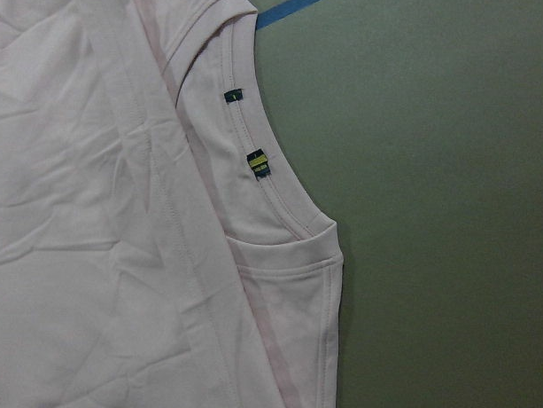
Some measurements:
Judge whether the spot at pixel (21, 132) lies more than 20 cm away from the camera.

Yes.

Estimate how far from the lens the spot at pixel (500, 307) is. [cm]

23.6 cm.

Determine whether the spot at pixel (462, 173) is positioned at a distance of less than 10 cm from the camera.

No.

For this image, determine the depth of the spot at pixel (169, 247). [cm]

28.7 cm.

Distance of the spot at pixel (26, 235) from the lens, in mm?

316 mm.

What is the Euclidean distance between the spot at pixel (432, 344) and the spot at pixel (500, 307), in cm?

4.4 cm.

